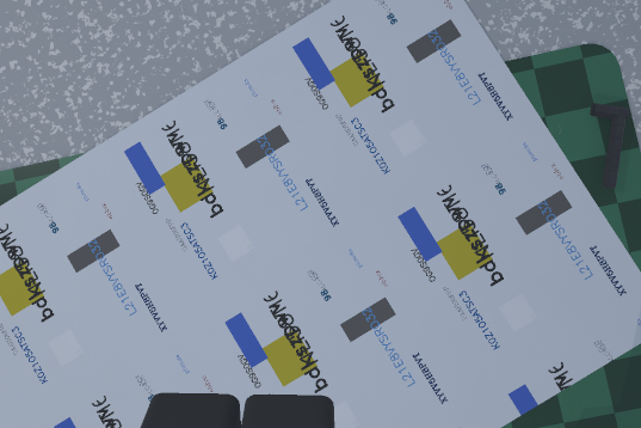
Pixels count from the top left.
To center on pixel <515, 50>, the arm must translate right.
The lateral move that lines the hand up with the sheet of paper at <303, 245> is 0.4 cm to the right.
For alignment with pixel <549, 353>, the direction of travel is right.
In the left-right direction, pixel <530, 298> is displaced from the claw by 10.9 cm to the right.
